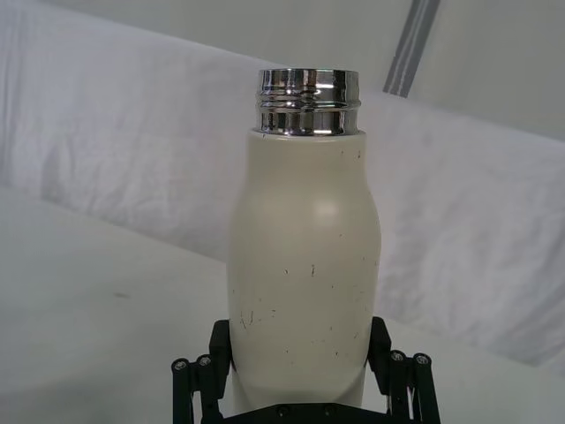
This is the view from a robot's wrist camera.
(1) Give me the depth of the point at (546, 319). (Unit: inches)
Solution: 20.9 inches
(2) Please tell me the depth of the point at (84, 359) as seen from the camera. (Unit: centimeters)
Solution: 29.9 centimeters
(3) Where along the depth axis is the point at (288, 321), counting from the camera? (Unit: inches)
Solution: 5.4 inches
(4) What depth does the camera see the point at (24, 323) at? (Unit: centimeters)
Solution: 32.1 centimeters
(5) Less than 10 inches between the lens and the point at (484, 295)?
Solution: nope
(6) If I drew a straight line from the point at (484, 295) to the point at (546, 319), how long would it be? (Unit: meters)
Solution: 0.099 meters
